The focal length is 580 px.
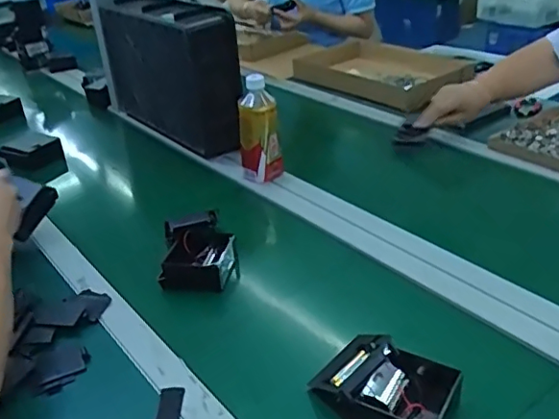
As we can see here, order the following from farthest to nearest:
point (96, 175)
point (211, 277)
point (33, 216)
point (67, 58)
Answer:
1. point (67, 58)
2. point (96, 175)
3. point (33, 216)
4. point (211, 277)

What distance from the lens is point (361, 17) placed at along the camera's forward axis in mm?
2311

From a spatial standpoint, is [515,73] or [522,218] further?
[522,218]

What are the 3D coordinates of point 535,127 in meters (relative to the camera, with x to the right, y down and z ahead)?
(0.522, -0.167, 1.173)

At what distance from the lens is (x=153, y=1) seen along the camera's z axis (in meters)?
1.199

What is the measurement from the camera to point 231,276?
0.815m

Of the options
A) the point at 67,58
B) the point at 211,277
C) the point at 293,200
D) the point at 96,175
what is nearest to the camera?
the point at 211,277

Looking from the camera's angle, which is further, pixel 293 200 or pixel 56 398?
pixel 293 200

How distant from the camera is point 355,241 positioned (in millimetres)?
879

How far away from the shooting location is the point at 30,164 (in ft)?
3.934

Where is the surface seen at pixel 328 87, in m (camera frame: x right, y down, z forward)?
(0.135, -0.339, 1.604)

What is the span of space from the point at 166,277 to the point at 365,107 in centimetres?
97.1

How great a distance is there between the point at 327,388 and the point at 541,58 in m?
0.926

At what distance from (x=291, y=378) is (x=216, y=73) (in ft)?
1.924

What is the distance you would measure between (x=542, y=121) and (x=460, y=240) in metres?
0.614

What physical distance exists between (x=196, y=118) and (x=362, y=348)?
28.29 inches

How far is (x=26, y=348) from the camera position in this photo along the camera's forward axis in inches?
26.83

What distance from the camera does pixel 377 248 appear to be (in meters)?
0.879

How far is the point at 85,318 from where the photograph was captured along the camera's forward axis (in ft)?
2.371

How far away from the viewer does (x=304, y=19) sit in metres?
2.187

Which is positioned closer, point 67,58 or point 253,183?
point 253,183

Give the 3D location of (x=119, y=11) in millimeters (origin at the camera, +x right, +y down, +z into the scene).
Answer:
(-372, -461, 1337)

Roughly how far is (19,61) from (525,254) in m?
2.065
